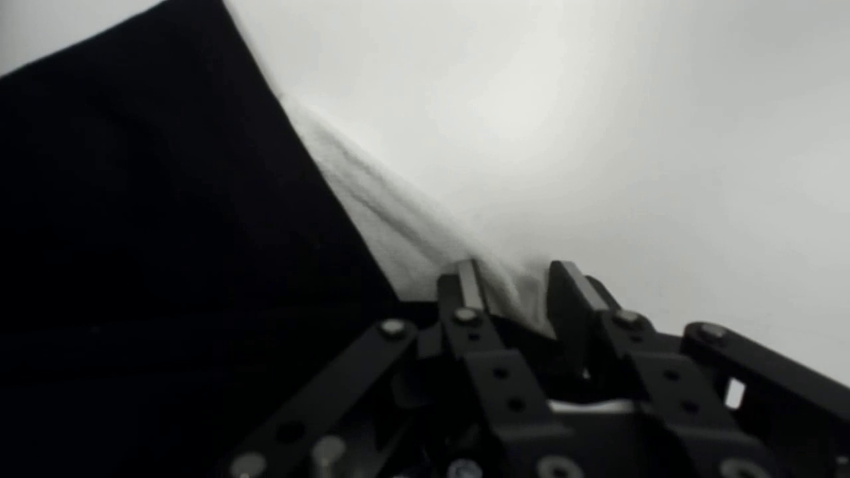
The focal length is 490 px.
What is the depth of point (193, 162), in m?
0.191
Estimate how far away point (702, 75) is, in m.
0.170
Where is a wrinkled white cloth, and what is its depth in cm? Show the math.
Pixel: (417, 239)
Opposite edges: (380, 266), (428, 198)
Apparent span = sqrt((428 - 380)^2 + (266 - 198)^2) = 83 px
Physical span: about 3.1 cm
Depth = focal length * physical span / apparent span = 490 * 3.1 / 83 = 18.3 cm
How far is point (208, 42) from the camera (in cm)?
19.2
